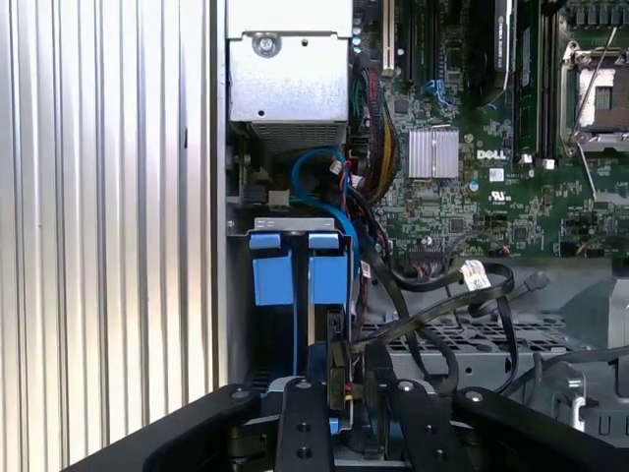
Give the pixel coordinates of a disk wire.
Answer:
[342, 362]

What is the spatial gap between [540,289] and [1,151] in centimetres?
52.5

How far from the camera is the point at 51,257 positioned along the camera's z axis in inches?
14.57

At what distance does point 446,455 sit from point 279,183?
0.230 meters

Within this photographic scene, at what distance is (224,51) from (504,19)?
0.206 m

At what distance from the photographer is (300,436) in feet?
0.287

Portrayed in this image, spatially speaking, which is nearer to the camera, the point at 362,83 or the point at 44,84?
the point at 362,83

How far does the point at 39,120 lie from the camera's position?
0.365 meters

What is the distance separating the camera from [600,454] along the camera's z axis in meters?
0.077

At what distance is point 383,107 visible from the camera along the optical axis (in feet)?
0.875

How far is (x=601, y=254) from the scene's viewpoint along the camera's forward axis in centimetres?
34.7

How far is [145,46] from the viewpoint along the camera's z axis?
36.3cm

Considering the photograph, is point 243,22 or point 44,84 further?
point 44,84

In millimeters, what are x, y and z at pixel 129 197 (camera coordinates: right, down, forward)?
(-177, -41, 368)

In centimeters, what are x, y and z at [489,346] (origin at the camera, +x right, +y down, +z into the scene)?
(13.0, 7.9, 28.8)

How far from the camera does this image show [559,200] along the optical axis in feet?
1.140

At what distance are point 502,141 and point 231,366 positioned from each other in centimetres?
29.4
